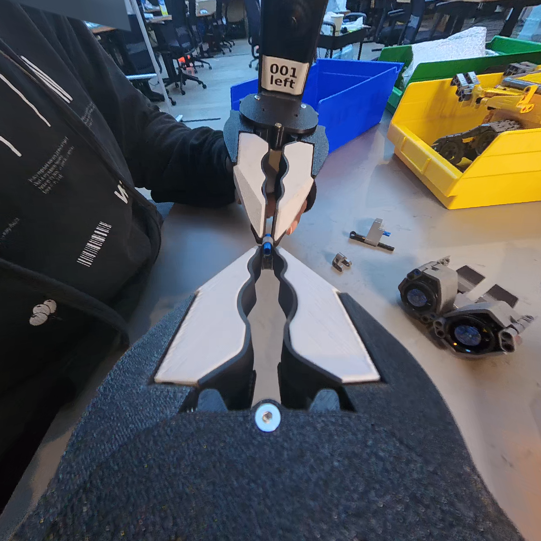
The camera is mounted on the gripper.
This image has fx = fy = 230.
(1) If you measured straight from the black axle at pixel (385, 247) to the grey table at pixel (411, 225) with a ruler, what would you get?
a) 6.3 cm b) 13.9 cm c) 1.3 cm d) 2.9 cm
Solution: a) 6.3 cm
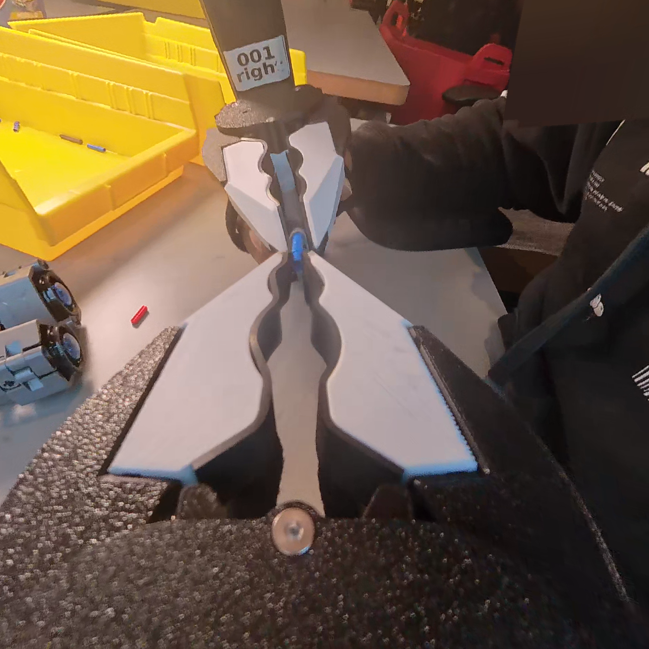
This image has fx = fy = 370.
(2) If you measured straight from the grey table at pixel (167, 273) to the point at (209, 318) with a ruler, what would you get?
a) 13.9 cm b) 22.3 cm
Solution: b) 22.3 cm
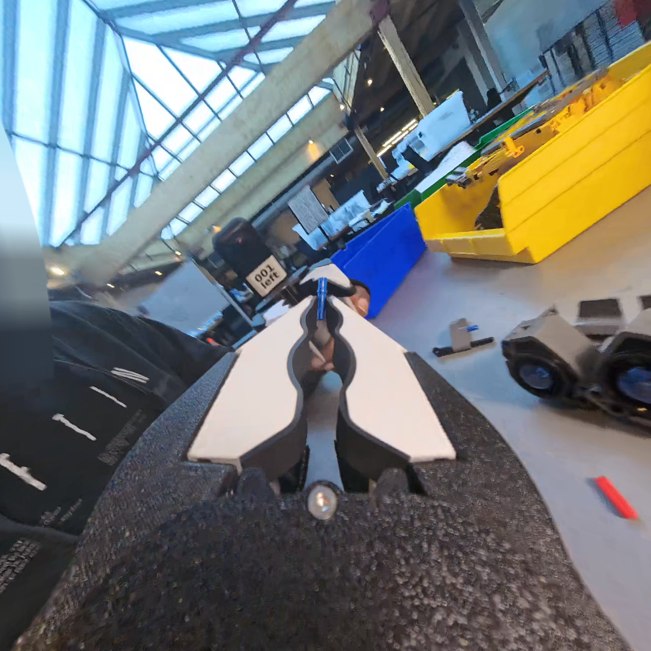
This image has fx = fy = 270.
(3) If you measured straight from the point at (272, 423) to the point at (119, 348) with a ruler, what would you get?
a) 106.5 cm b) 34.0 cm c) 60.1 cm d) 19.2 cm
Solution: b) 34.0 cm
